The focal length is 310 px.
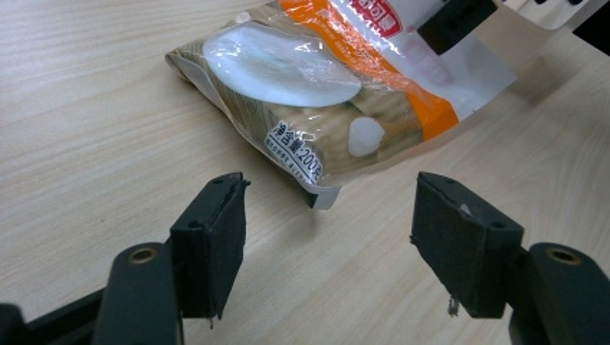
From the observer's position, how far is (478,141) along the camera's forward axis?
22.9cm

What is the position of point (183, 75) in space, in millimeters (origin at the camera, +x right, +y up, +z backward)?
(-69, 55, -177)

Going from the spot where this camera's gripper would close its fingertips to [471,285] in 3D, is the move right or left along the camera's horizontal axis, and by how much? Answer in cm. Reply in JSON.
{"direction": "right", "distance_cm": 3.0}

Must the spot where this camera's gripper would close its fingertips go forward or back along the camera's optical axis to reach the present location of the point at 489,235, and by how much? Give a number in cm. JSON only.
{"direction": "back", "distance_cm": 4.6}

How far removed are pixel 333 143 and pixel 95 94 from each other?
126 mm

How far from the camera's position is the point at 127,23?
200 millimetres

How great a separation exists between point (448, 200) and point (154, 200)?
0.12 metres

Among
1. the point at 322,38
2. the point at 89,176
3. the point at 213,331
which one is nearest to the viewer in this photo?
the point at 213,331

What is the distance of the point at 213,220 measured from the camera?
0.240ft

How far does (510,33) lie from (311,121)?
0.757 feet

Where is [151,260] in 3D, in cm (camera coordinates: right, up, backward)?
(-3.1, -1.8, -6.4)

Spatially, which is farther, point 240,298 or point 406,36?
point 406,36

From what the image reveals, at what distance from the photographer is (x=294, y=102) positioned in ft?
0.49

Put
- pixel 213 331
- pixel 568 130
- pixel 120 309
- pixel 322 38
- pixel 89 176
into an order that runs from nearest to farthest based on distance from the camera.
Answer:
pixel 120 309
pixel 213 331
pixel 89 176
pixel 322 38
pixel 568 130

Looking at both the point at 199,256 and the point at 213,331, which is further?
the point at 213,331

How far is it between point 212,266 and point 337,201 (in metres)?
0.10

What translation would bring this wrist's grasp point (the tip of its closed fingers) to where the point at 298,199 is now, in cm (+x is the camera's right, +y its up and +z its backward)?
(-1.3, -0.6, -4.5)

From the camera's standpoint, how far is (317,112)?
0.488ft

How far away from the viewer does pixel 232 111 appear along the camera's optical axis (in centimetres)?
15.3

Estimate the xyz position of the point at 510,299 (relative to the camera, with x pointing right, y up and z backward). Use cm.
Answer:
(4.5, -2.8, -6.8)

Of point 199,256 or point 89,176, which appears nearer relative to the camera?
point 199,256

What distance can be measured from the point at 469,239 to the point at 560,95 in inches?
13.34

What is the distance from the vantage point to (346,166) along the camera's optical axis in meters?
0.15

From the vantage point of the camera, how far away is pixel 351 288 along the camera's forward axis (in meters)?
0.14

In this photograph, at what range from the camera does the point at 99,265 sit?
11.7cm

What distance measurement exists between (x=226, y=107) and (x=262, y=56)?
1.48 inches

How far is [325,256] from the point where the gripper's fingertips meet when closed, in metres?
0.04
